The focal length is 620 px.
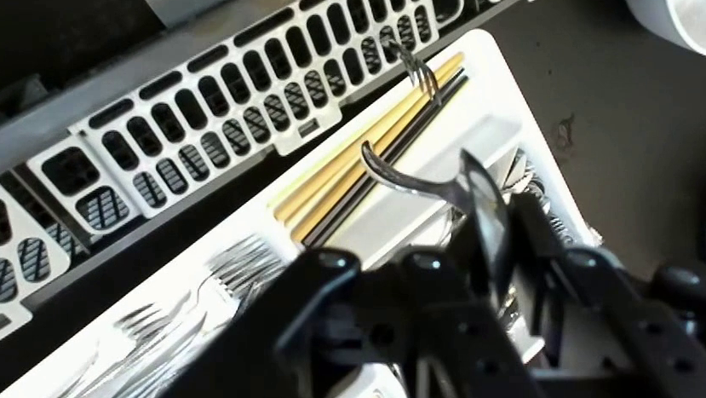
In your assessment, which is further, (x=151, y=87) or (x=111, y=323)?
(x=111, y=323)

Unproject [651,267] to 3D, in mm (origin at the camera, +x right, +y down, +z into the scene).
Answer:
(330, 76, 675)

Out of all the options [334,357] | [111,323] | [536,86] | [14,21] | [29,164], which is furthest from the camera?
[536,86]

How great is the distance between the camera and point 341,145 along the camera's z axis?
0.481 metres

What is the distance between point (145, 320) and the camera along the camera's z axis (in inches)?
17.90

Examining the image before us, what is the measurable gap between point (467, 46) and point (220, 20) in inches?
12.48

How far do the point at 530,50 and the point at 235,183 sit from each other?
282 millimetres

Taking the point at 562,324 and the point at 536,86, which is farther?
the point at 536,86

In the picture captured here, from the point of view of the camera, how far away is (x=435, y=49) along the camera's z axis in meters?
0.365

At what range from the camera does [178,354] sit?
471 millimetres

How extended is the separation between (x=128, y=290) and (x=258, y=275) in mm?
91

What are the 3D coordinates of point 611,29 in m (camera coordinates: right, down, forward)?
(0.244, -0.161, 0.573)

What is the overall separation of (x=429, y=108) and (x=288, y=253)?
0.537 ft

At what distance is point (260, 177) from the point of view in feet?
1.548

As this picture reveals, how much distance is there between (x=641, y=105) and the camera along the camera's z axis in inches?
24.11

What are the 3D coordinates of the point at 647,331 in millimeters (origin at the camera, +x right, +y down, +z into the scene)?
(46, 21, 95)

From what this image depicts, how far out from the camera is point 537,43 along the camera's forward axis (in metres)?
0.543

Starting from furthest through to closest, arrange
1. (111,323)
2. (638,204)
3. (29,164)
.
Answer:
(638,204)
(111,323)
(29,164)

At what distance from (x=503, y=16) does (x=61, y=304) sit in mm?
406

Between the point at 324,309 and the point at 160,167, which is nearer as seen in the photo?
the point at 324,309

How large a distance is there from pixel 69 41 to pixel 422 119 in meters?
0.259

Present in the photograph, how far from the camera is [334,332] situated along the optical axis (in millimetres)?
107

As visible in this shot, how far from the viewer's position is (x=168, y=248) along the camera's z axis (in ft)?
1.501
